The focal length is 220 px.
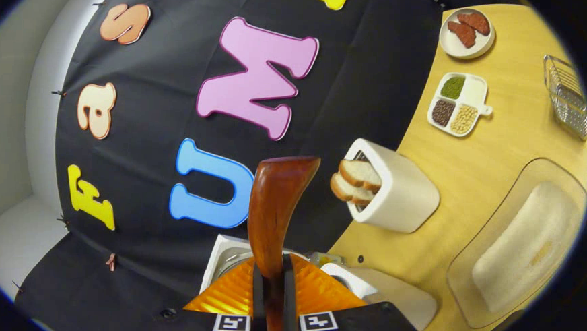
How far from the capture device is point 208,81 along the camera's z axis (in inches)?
22.24

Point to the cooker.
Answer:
[388, 292]

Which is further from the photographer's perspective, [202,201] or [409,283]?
[202,201]

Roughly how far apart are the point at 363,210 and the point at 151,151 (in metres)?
0.681

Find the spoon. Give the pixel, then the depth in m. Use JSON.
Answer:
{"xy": [277, 201], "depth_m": 0.100}

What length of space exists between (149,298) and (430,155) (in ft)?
4.847

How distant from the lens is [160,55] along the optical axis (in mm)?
519

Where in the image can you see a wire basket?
[567,97]

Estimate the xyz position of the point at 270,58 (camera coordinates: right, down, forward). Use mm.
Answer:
(-61, -350, 554)

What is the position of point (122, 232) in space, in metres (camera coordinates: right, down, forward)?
(-0.780, 0.368, 0.715)

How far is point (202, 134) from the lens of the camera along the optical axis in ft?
2.048

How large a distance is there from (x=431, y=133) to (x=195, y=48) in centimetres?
73.1

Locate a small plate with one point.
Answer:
[466,33]

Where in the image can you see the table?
(486,161)

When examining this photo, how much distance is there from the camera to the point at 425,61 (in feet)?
1.850

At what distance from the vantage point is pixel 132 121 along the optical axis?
58.1 cm

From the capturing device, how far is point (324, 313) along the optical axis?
69 mm

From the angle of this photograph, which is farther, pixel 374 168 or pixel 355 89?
pixel 355 89

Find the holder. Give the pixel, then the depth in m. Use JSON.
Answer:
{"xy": [402, 188], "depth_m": 0.354}

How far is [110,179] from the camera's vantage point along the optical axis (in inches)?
25.15

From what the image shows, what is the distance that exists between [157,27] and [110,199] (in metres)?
0.802

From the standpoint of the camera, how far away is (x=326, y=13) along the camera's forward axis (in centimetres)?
50.3

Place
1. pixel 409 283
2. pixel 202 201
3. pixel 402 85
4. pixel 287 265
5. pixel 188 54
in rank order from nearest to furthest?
pixel 287 265
pixel 409 283
pixel 188 54
pixel 402 85
pixel 202 201
